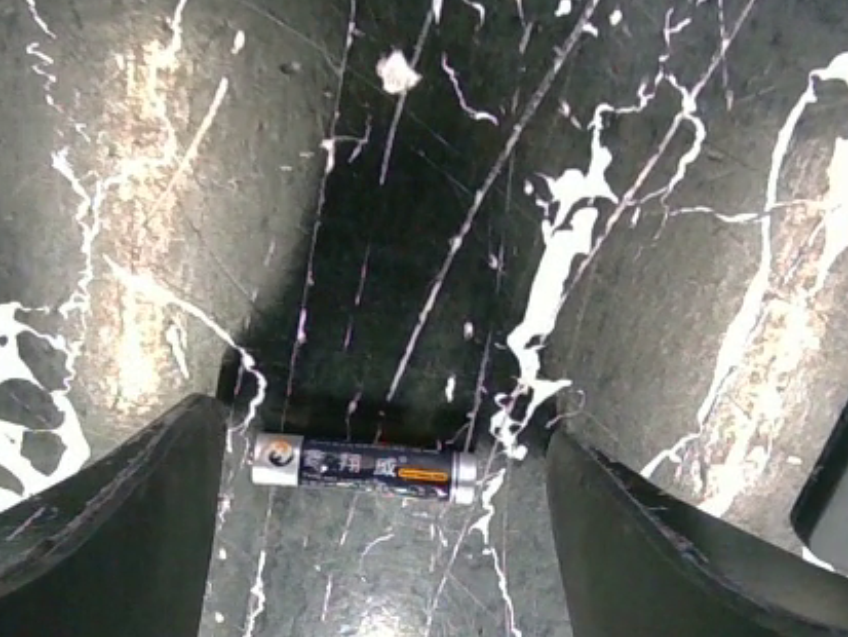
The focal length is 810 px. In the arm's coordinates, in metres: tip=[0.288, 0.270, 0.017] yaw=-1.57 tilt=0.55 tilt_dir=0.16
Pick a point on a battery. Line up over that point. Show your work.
Battery: pixel (356, 467)
Going straight down, the gripper lands at: (380, 458)
Gap right in the image ≈ -0.005 m
Gap up in the image ≈ -0.001 m
Image right, in the arm's axes = (cos(yaw), sin(yaw)) = (cos(-1.57), sin(-1.57)) = (0.001, -1.000)
Image up, in the arm's axes = (-sin(yaw), cos(yaw)) = (1.000, 0.001)
Move = gap right × image right + gap up × image up = -0.005 × (0.001, -1.000) + (-0.001) × (1.000, 0.001) = (-0.001, 0.005) m
Target = tip + move = (0.288, 0.270) + (-0.001, 0.005) = (0.287, 0.275) m
Distance to move = √((-0.001)² + 0.005²) = 0.005 m
Lined up to begin with (within 0.02 m)? 0.005 < 0.02, so yes
